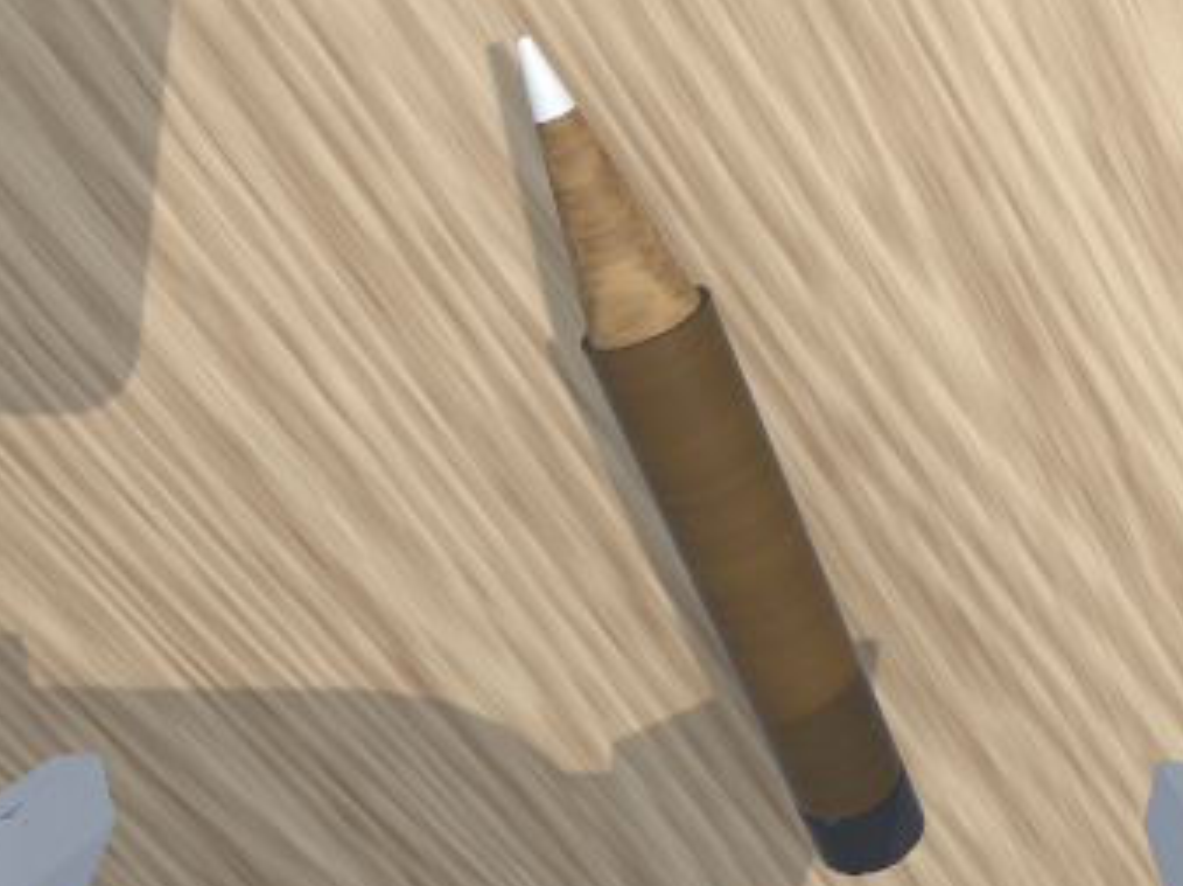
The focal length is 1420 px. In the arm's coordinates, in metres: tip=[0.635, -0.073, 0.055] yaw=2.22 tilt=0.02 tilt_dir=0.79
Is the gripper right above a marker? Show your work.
Marker: pixel (722, 499)
Going straight down, the gripper lands at: (648, 516)
Error right in the image ~ 0.008 m
Error up in the image ~ 0.010 m
Image right, in the arm's axes = (cos(yaw), sin(yaw)) = (cos(2.22), sin(2.22)) = (-0.605, 0.797)
Image up, in the arm's axes = (-sin(yaw), cos(yaw)) = (-0.797, -0.605)
Move = error right * image right + error up * image up = 0.008 * (-0.605, 0.797) + 0.010 * (-0.797, -0.605) = (-0.013, 0.000) m
Goal = tip + move = (0.635, -0.073) + (-0.013, 0.000) = (0.622, -0.073) m
Distance to move = sqrt((-0.013)**2 + 0.000**2) = 0.013 m
Lined up (within 0.02 m)? 0.013 < 0.02, so yes
